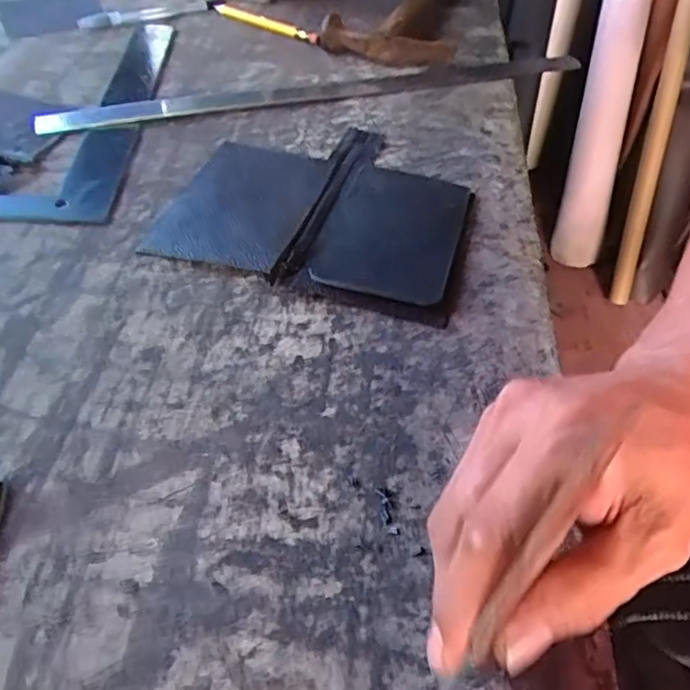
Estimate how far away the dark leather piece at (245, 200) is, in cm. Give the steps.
Opposite edges: (138, 251), (329, 165)
Real size ≈ 13.9 cm
Size in the image = √((329 - 138)² + (251 - 165)²) = 209 px
Focal length ≈ 600 px
Distance = focal length × real size / size in the image = 600 × 13.9 / 209 = 39.9 cm
